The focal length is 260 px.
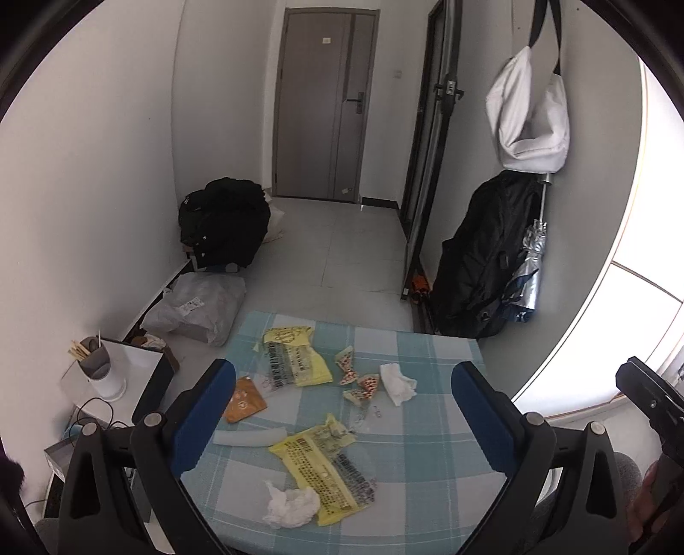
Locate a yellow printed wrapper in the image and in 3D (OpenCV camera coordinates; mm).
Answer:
[325,468], at (-18, 200, 248)

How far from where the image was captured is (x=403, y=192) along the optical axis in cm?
220.6

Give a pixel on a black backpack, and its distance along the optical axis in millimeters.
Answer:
[223,222], 997 millimeters

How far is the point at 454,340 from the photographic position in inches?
18.18

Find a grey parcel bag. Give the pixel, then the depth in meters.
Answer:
[196, 307], 0.884 meters

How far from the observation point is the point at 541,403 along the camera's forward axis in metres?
0.518

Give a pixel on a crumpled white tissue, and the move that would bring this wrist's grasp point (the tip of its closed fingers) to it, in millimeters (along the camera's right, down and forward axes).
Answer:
(290, 503), offset (-55, 194, 80)

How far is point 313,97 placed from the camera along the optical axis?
187.1 cm

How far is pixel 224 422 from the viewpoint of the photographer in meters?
0.297

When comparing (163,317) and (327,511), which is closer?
(327,511)

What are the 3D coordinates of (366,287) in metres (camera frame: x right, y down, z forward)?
(0.126, -0.019, 1.327)

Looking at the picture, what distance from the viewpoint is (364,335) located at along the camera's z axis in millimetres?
457

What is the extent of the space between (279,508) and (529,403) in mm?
642

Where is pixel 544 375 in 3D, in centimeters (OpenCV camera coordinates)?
(46.2, 19.2, 44.4)

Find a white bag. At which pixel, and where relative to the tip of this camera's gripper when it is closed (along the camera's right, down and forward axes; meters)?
(531, 112), offset (0.398, -0.410, 0.212)

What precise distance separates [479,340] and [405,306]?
0.532 metres

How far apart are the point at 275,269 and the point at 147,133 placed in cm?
95.4

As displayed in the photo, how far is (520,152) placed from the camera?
360mm

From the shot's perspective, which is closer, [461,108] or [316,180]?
[461,108]

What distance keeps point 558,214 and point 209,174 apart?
1632mm

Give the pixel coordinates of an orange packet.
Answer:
(244,402)

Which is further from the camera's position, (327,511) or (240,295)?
(240,295)

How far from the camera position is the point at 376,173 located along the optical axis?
89.25 inches
